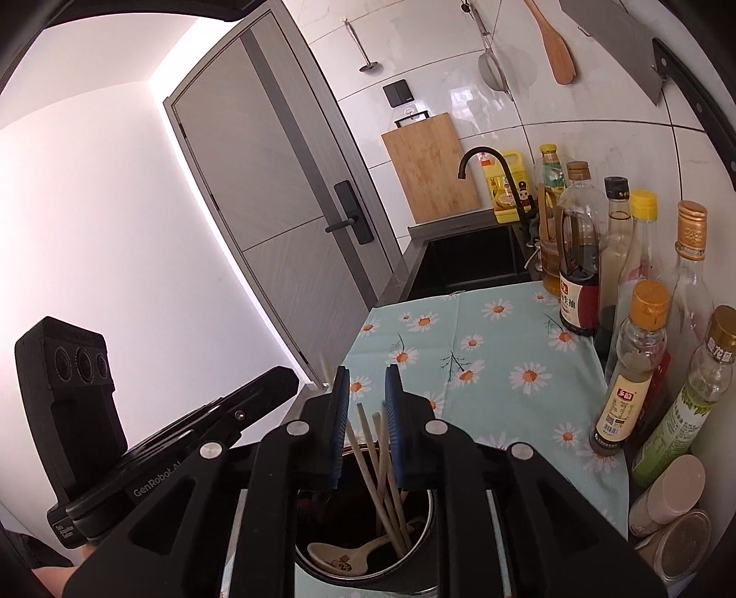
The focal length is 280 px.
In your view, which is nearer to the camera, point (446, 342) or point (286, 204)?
point (446, 342)

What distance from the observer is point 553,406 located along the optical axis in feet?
0.94

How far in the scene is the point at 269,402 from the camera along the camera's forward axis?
137mm

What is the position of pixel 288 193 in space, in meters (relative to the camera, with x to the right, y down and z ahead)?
(-0.345, -0.506, 1.173)

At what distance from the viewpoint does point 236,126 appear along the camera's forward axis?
103.4cm

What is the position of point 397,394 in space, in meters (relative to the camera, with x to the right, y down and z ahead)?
(0.012, 0.033, 0.102)

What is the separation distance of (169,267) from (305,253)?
726mm

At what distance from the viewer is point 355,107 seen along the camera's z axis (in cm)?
85.1

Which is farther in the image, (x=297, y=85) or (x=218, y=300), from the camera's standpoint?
(x=218, y=300)

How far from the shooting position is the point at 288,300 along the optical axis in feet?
5.09

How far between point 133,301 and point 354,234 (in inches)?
43.03

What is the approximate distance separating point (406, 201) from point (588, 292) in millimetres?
816

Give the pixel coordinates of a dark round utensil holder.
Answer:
(417, 549)

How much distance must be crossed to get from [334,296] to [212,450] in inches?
54.01

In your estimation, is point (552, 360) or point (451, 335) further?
point (451, 335)

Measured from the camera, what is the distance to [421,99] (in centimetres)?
76.4

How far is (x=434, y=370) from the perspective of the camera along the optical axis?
447 mm

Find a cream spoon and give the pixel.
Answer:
(340, 554)

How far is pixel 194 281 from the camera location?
130.0 cm
